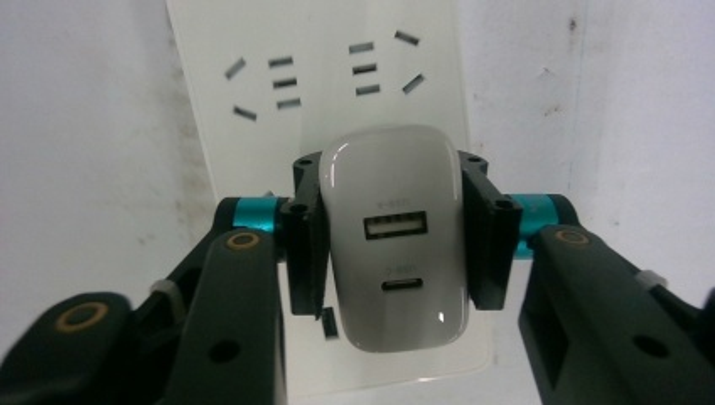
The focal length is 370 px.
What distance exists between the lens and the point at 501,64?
14.2 centimetres

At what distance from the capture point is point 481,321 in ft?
0.427

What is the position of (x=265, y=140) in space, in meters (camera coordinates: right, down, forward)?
(-0.029, -0.020, 0.118)

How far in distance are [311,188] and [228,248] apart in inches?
0.95

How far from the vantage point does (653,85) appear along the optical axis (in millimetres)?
144

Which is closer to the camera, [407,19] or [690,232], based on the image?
[407,19]

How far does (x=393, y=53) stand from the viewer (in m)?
0.113

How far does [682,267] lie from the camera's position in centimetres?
15.9

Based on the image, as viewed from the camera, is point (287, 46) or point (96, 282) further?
point (96, 282)

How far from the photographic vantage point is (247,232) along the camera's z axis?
7.0 cm

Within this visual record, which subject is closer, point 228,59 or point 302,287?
point 302,287

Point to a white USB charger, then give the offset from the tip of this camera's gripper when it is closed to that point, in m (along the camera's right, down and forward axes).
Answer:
[398,235], offset (0.000, 0.001, -0.033)

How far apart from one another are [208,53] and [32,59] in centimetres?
8.4

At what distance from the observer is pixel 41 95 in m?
0.142

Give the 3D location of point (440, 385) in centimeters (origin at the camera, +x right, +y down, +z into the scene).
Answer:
(3.9, 8.5, 17.0)

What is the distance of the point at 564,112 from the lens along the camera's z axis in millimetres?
146

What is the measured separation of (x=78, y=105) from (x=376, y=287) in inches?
5.59

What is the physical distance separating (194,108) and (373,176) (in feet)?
0.230
